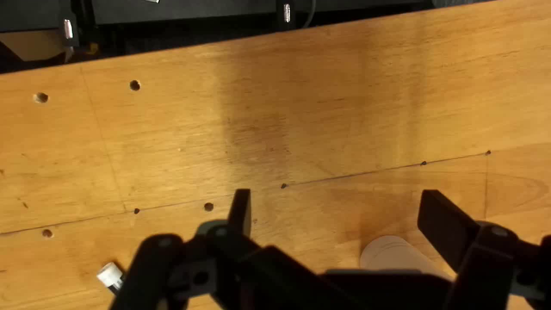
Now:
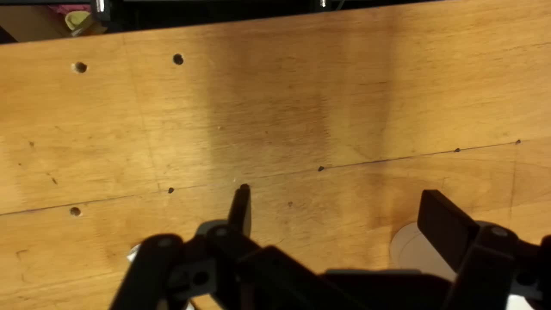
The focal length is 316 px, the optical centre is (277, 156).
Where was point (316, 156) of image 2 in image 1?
[278, 174]
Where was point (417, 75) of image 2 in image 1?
[376, 90]
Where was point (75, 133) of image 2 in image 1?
[41, 159]
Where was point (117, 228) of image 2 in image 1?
[88, 248]
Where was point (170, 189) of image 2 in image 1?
[136, 210]
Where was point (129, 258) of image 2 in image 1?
[99, 277]
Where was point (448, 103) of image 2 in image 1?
[411, 116]
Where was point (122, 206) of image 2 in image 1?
[91, 227]
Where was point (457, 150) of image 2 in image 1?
[423, 163]
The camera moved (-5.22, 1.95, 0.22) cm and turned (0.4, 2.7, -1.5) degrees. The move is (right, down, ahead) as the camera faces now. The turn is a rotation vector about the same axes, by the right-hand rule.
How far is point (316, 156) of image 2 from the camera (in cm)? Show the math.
In image 1: (278, 174)
Lens distortion: small
With the camera's turn undone = (278, 174) rotated by (-0.4, -2.7, 1.5) degrees = (263, 176)
Disparity in x = 263 - 316 = -53 px
Pixels from centre = 263 - 277 = -14 px
Depth = (focal length * move right - pixels from centre * move ahead) / disparity = (316 * (-5.22) - (-14) * 0.22) / (-53) = (-1649.52 - (-3.08)) / (-53) = -1646.44 / (-53) = 31.1 cm
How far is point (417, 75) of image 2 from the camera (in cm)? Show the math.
In image 1: (376, 90)
Lens distortion: small
With the camera's turn undone = (376, 90) rotated by (-0.4, -2.7, 1.5) degrees = (361, 96)
Disparity in x = 361 - 417 = -56 px
Pixels from centre = 361 - 277 = 84 px
Depth = (focal length * move right - pixels from centre * move ahead) / disparity = (316 * (-5.22) - 84 * 0.22) / (-56) = (-1649.52 - 18.48) / (-56) = -1668 / (-56) = 29.8 cm
